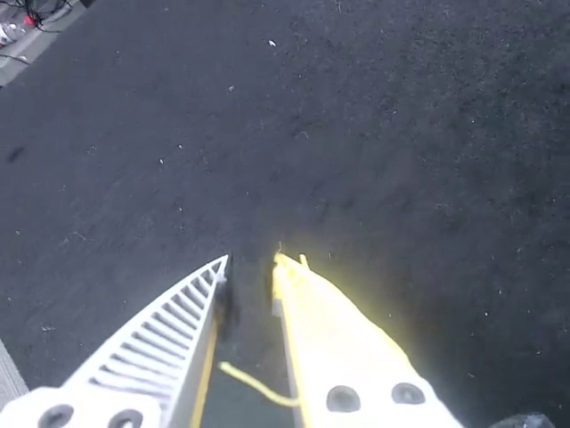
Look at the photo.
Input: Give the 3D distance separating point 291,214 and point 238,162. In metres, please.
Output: Roughly 0.052 metres in a straight line.
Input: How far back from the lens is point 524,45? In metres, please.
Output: The depth is 0.239 metres.
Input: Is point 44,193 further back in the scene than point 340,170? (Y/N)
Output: Y
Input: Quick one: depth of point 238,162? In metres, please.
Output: Looks like 0.262 metres.
